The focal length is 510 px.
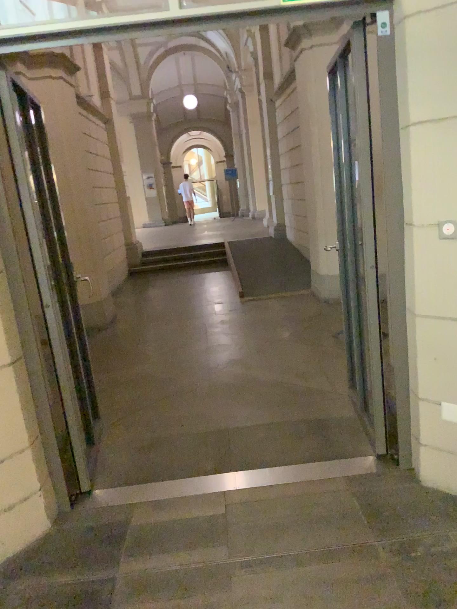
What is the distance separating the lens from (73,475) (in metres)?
2.56

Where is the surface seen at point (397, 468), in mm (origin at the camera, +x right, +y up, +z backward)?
(849, -839, -2562)

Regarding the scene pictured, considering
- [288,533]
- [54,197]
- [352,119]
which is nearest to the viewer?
[288,533]

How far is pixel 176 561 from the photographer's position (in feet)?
6.84

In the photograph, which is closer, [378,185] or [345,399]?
[378,185]

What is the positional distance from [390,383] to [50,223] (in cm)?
192

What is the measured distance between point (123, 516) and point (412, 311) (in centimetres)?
164

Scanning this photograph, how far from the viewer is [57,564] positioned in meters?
2.15

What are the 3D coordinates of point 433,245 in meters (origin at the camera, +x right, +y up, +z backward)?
(0.85, 0.24, -2.11)

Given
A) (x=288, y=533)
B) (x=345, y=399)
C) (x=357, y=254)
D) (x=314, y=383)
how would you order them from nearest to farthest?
(x=288, y=533)
(x=357, y=254)
(x=345, y=399)
(x=314, y=383)

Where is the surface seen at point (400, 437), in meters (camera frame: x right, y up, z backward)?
(0.85, -0.68, -2.54)

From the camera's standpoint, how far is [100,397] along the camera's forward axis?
12.7 feet

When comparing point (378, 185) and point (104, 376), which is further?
point (104, 376)

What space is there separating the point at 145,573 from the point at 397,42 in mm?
2362

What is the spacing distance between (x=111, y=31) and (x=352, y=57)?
1094 millimetres

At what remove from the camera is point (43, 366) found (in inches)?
94.6

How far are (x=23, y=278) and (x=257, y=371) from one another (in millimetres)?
2243

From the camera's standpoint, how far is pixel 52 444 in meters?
2.46

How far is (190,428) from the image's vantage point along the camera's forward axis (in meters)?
3.24

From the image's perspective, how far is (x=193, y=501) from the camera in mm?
2477

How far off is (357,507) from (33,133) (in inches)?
93.3

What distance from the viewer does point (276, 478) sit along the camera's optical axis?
101 inches

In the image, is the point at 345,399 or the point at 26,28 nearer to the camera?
the point at 26,28
